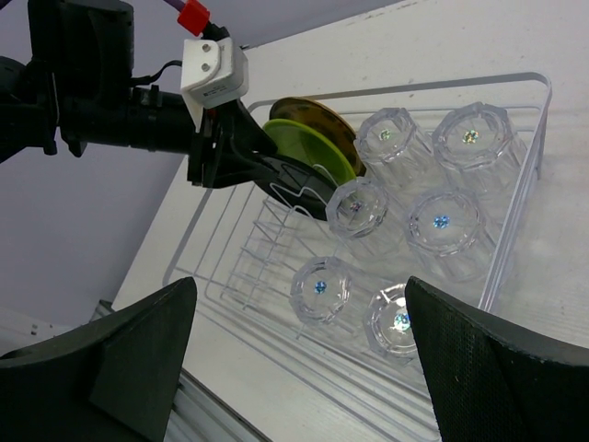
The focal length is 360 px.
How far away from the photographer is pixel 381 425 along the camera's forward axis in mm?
356

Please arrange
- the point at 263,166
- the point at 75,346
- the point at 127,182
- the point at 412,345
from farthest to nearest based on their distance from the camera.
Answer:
the point at 127,182 → the point at 263,166 → the point at 412,345 → the point at 75,346

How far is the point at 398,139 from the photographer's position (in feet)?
1.144

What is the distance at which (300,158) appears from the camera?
44.4 centimetres

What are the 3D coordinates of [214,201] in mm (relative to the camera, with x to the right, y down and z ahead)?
(-170, -50, 708)

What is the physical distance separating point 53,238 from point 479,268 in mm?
794

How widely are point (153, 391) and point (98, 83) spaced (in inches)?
10.95

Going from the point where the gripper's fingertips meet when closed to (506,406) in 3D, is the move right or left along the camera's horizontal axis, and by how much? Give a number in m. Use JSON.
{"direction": "right", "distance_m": 0.045}

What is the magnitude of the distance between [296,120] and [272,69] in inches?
16.36

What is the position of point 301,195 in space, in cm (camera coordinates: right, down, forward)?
(-0.1, -3.7, 43.5)

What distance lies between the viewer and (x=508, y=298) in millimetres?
334

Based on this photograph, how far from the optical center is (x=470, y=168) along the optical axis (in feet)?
0.967

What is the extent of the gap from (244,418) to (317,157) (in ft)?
1.115

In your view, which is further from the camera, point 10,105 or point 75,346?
point 10,105

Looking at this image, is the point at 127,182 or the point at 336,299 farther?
the point at 127,182

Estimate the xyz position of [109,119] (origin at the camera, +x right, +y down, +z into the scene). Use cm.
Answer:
(-16.4, -9.2, 30.6)

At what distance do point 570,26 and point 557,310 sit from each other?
0.325 m

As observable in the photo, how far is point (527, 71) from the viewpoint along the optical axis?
41.4 cm

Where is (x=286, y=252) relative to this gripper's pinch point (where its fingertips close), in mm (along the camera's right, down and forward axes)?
(-21, 20, 383)

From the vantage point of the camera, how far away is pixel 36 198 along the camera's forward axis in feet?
2.317

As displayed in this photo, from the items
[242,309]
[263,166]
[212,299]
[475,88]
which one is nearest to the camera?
[263,166]

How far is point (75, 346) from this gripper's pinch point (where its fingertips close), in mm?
88

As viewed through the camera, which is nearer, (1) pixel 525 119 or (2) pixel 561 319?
(2) pixel 561 319

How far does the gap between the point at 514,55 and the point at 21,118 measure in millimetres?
520

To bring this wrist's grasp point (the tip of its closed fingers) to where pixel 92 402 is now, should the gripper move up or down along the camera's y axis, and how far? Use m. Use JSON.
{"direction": "down", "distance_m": 0.018}

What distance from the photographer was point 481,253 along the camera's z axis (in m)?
0.284

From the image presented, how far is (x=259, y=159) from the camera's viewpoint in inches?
14.88
